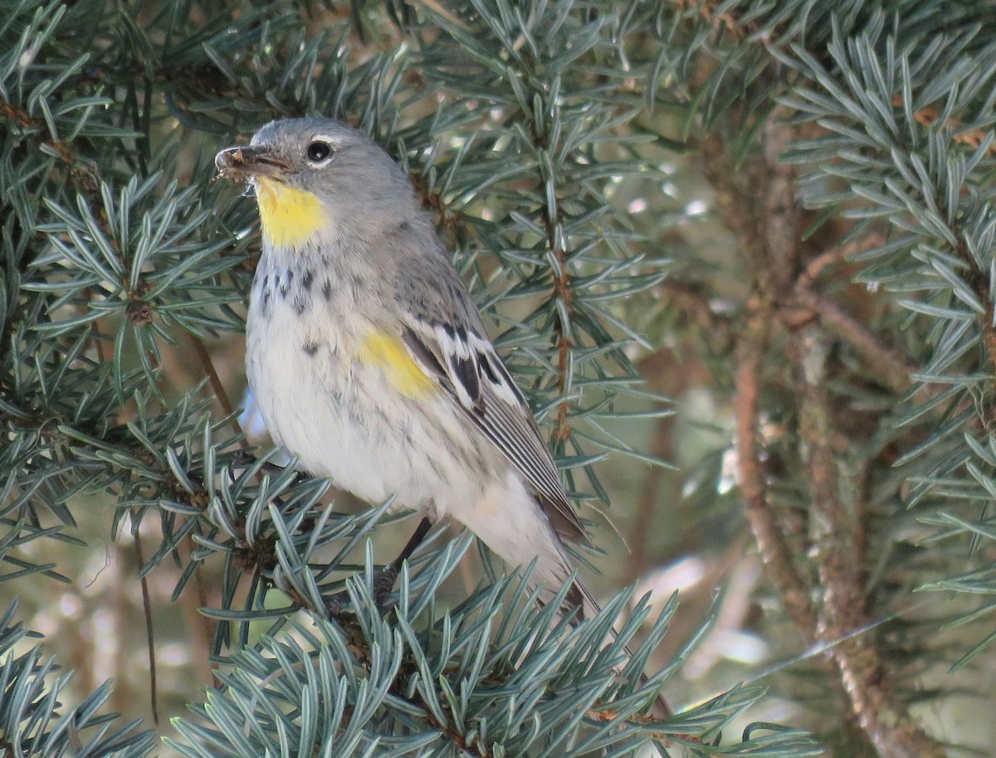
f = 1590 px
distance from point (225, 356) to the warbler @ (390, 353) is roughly 8 centimeters
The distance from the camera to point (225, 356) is 38 centimeters.
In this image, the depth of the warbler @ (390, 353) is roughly 32 centimeters.
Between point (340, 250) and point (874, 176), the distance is 12 centimeters.
